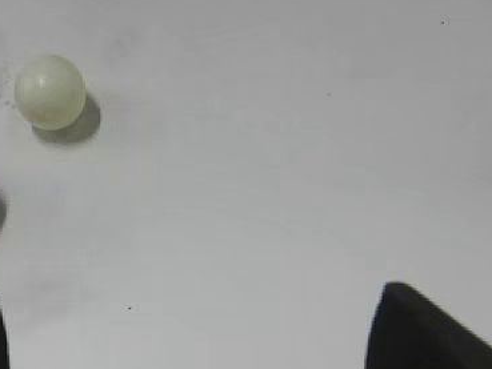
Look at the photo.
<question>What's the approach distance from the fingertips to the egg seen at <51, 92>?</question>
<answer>30.5 cm forward.</answer>
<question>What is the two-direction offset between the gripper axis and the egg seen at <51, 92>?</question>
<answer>Move 8.2 cm left and 3.3 cm down.</answer>
